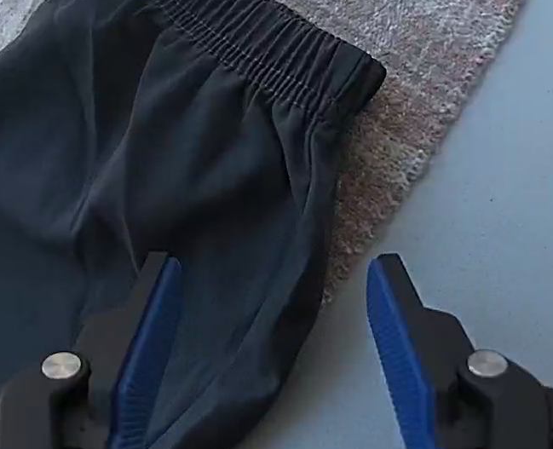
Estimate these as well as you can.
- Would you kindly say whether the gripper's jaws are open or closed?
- The gripper's jaws are open, with a wide gap between them.
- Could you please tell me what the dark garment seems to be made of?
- It seems to be made of a smooth woven fabric.
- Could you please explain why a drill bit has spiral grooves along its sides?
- The spiral grooves carry chips of material up and out of the hole as the bit turns.
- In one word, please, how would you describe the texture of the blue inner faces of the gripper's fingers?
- Ridged
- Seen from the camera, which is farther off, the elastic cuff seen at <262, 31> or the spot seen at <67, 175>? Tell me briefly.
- The spot seen at <67, 175> is the farther one.
